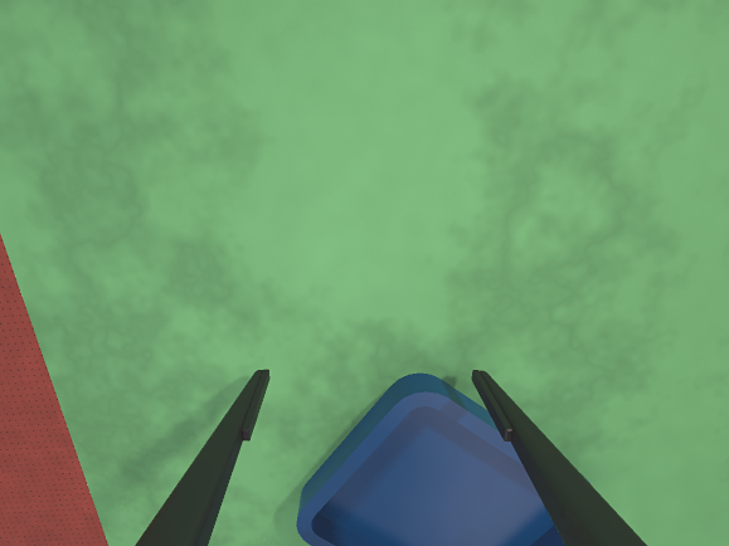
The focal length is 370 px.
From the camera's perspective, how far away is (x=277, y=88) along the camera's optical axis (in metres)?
0.12

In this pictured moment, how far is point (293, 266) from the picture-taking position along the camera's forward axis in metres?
0.14

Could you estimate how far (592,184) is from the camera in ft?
0.43

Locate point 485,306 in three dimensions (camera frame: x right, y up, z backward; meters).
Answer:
(0.046, -0.013, -0.144)

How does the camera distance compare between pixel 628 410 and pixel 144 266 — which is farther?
pixel 628 410

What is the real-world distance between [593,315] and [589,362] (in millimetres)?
21

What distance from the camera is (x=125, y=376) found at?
147 mm

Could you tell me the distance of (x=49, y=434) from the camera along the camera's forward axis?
1209 millimetres

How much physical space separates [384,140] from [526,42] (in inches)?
2.07

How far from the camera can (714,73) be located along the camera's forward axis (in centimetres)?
12.4

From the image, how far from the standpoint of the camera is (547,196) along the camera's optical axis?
0.13 metres

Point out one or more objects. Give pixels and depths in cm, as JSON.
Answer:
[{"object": "tray", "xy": [428, 493], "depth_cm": 16.4}]

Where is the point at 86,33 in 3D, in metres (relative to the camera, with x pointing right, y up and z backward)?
(-0.087, 0.075, -0.113)

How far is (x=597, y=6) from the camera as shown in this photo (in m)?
0.12

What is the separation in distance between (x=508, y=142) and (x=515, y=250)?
0.04 m

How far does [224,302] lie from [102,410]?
74mm

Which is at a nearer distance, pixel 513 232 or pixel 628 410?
pixel 513 232
